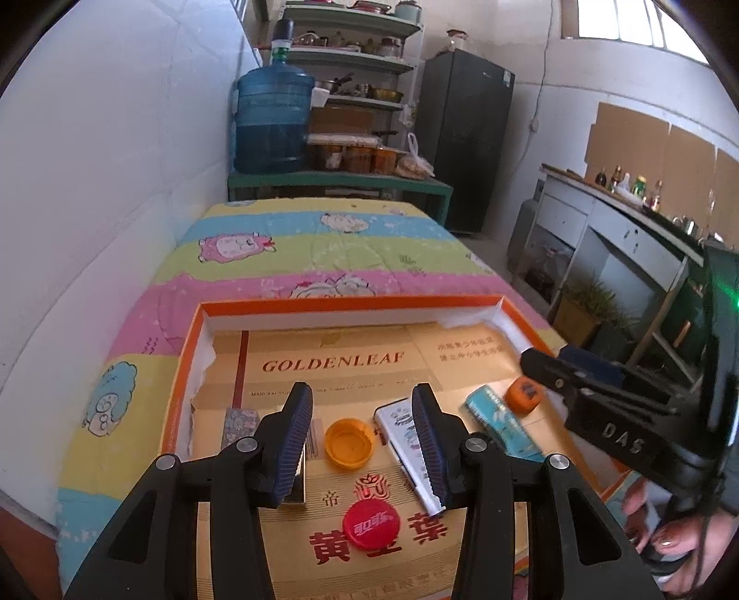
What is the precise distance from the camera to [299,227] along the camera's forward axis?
1.483ft

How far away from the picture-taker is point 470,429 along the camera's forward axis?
0.180m

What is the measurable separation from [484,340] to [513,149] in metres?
2.296

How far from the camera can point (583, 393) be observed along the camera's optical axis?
0.310ft

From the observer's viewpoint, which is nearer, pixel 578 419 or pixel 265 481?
pixel 265 481

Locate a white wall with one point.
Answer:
[93, 184]

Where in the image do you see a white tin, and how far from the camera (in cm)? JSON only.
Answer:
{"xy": [406, 438], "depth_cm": 15.9}

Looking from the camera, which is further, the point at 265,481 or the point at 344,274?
the point at 344,274

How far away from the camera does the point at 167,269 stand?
0.314m

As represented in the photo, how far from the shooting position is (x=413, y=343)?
0.823 ft

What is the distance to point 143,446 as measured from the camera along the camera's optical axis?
0.131 meters

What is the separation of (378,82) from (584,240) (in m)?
1.868

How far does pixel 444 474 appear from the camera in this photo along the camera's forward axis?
70 millimetres

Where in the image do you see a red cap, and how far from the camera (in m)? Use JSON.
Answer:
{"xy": [370, 530], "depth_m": 0.113}

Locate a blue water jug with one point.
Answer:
(272, 119)

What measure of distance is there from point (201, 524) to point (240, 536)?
4.28 inches

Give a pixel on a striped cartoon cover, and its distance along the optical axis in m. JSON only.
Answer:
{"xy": [295, 249], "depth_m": 0.384}

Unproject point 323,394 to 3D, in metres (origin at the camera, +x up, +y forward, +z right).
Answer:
(-0.055, 0.193, -0.028)

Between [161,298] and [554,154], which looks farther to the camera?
[554,154]

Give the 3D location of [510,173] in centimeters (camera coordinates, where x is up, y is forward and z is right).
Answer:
(114.7, 187.1, 117.5)

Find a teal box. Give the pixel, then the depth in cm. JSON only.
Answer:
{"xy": [501, 426], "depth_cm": 17.2}

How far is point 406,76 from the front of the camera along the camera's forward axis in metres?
1.569

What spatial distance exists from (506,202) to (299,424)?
2.410m
